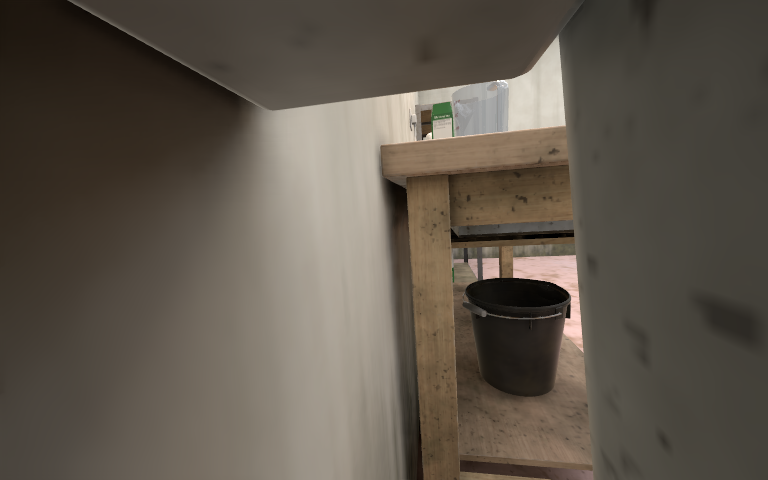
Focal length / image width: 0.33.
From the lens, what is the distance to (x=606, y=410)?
7.7cm

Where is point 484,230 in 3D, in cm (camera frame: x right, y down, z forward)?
(19.4, -1.8, 54.0)

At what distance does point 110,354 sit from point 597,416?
5.15 inches

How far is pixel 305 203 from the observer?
0.17 m

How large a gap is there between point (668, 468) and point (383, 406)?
372 millimetres

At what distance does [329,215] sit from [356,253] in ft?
0.26

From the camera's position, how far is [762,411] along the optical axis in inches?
1.51

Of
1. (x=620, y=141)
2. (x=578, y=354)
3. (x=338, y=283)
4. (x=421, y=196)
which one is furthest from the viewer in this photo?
(x=578, y=354)

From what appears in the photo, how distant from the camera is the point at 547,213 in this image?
46.4 centimetres

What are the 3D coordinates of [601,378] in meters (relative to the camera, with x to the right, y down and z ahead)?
(0.061, 0.039, 0.078)

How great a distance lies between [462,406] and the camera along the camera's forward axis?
0.74 meters

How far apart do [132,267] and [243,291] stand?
4.3cm

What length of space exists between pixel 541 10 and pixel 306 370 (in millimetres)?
180

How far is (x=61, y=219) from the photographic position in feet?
0.19

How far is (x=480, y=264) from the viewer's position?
2.15 m

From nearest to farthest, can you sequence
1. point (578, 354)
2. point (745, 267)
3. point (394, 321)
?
point (745, 267) → point (394, 321) → point (578, 354)

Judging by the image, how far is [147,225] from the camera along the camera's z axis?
0.245ft

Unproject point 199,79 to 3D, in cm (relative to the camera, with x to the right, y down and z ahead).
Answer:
(-6.2, -5.4, 9.4)

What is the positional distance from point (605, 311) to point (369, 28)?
0.307 feet

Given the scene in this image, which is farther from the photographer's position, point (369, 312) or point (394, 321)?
point (394, 321)

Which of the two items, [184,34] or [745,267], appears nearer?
[745,267]

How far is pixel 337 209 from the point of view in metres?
0.23

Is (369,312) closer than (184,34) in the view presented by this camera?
No
